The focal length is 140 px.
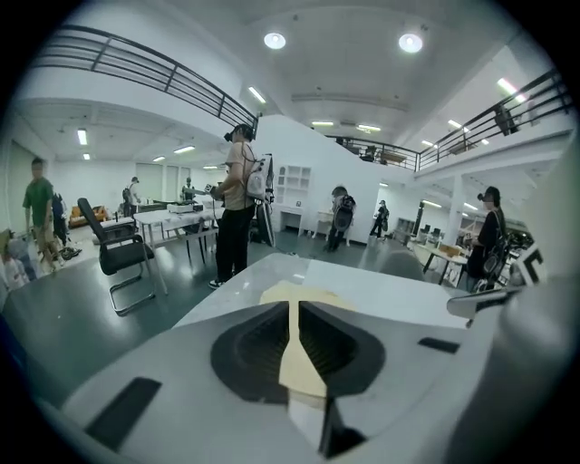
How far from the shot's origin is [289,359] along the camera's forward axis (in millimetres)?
204

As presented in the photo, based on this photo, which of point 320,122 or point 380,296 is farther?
point 320,122

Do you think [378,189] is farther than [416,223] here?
No

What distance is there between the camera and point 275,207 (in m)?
3.772

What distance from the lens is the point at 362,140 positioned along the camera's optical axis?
4.536 meters

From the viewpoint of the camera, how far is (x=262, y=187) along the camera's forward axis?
1131 mm

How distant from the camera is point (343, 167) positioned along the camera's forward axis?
11.542ft

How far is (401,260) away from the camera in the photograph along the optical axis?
0.776m

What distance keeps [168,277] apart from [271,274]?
173.1 cm

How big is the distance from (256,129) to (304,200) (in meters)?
3.091

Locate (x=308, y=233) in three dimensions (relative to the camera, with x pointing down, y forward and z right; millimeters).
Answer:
(5, 3830, 432)

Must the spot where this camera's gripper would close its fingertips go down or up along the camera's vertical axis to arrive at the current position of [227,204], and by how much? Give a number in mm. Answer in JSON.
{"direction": "up", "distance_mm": 317}

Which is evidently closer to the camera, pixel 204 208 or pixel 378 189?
pixel 204 208

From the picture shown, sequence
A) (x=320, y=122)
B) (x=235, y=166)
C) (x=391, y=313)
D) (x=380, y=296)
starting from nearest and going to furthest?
(x=391, y=313), (x=380, y=296), (x=235, y=166), (x=320, y=122)

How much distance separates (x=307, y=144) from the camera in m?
3.614

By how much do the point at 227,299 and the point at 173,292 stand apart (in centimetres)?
144.1

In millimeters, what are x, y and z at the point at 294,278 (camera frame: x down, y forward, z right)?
(170, 497, 7)

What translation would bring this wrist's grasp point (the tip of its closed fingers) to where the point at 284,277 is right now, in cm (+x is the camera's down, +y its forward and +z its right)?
(11.2, 38.4, -4.2)

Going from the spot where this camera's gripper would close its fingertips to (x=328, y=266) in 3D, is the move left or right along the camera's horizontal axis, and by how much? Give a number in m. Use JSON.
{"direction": "right", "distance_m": 0.157}

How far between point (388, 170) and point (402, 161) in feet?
2.977

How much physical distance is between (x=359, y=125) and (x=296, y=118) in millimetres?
3583

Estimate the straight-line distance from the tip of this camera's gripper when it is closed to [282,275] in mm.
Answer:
411

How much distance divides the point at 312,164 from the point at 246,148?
307.6 cm

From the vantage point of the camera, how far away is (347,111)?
5325 millimetres

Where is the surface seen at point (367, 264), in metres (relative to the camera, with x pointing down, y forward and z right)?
(0.641, 2.596, 1.532)

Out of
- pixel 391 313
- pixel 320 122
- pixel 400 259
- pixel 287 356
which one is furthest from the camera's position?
pixel 320 122

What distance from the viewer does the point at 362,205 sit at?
3577 mm
